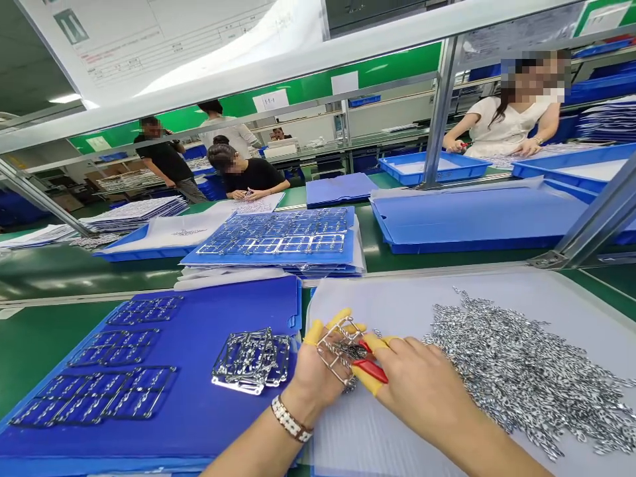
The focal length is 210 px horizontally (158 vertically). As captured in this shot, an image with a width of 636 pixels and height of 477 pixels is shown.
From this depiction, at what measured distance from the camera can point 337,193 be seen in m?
1.080

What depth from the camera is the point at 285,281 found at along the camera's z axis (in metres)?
0.540

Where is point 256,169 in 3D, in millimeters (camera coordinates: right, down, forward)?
(-412, -603, 1319)

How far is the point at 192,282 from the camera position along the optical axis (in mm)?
556

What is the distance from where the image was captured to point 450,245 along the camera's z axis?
1.883 ft

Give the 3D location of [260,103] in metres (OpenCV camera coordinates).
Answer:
(-0.666, -2.052, 2.261)

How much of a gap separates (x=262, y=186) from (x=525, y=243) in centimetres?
128.2

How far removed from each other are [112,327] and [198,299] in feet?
0.725

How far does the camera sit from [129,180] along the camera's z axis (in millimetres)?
2941

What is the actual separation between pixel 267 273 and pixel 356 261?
24.4 centimetres

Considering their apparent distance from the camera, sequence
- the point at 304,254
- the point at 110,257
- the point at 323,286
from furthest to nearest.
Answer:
the point at 110,257
the point at 304,254
the point at 323,286

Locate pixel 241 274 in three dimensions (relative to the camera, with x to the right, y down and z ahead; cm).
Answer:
(-21.5, 13.5, 56.3)

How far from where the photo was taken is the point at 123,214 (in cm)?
124.7

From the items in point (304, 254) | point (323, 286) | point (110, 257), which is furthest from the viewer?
point (110, 257)

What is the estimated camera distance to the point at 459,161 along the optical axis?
1.169 metres

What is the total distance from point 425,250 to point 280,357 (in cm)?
47.8

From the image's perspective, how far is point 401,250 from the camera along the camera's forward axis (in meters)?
0.599

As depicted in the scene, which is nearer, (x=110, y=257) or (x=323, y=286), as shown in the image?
(x=323, y=286)

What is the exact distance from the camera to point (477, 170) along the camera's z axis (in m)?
1.035

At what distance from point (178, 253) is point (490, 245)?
3.360 ft

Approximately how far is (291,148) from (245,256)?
3042 mm
